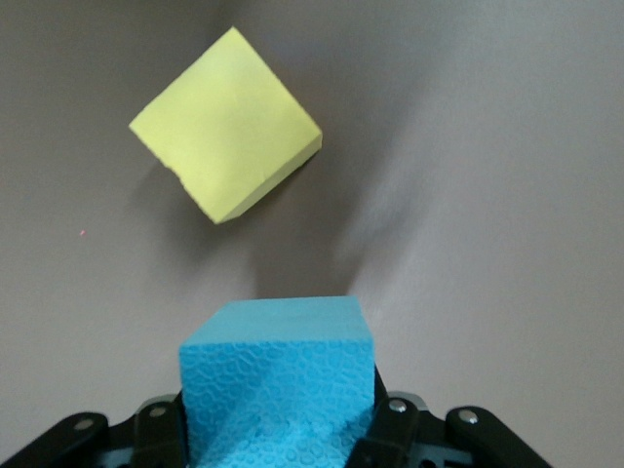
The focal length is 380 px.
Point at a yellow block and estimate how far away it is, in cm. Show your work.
Location: (226, 126)
Edges: (177, 174), (281, 83)
Apparent span = √((281 - 177)² + (174 - 83)²) = 138 px
Real span ≈ 6.0 cm
Depth = focal length × real span / apparent span = 380 × 6.0 / 138 = 16.5 cm
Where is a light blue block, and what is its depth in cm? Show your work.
Location: (278, 370)
Edges: (182, 387), (373, 380)
Apparent span = √((373 - 182)² + (387 - 380)²) = 191 px
Real span ≈ 5.7 cm
Depth = focal length × real span / apparent span = 380 × 5.7 / 191 = 11.3 cm
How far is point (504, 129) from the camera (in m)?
0.217
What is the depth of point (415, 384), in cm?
23.5
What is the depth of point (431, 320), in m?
0.230
